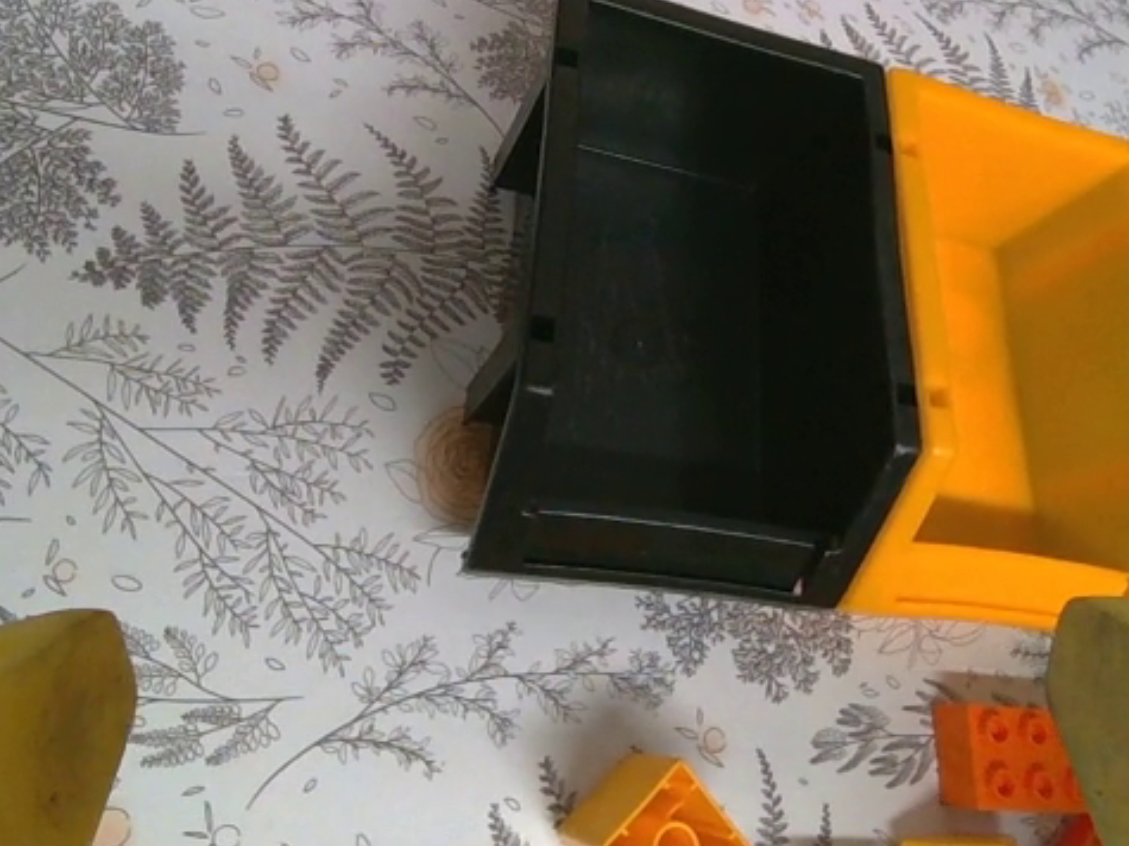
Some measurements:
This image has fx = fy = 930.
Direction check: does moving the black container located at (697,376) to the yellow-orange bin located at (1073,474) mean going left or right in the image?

right

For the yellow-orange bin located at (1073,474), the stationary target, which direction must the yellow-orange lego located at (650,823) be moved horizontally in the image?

right

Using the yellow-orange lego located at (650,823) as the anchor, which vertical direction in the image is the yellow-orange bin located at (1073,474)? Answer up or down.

up

